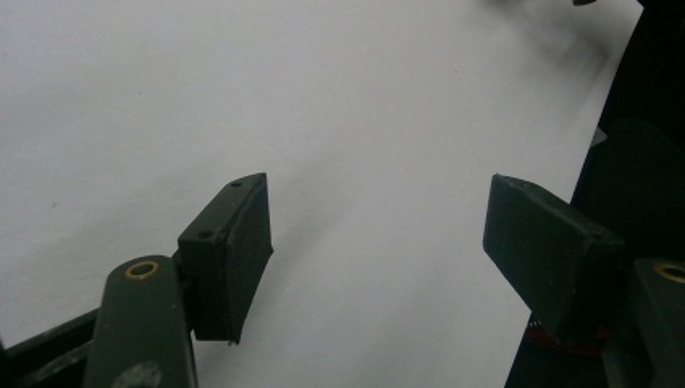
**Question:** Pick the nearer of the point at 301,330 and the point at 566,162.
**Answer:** point at 301,330

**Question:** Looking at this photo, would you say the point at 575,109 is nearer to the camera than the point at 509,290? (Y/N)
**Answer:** N.

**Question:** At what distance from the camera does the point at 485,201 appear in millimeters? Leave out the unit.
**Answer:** 202

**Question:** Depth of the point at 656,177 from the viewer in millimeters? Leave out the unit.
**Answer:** 261

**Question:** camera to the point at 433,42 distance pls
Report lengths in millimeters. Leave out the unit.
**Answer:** 243

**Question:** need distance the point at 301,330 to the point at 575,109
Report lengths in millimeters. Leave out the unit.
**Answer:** 278

